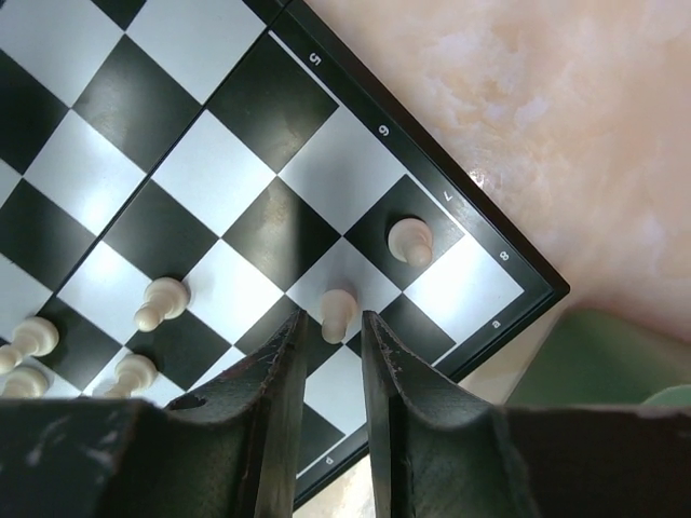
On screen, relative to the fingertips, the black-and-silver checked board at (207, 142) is higher.
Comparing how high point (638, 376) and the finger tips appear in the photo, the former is lower.
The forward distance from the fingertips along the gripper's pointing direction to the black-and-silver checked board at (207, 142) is 4.3 cm.
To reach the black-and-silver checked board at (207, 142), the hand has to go left.
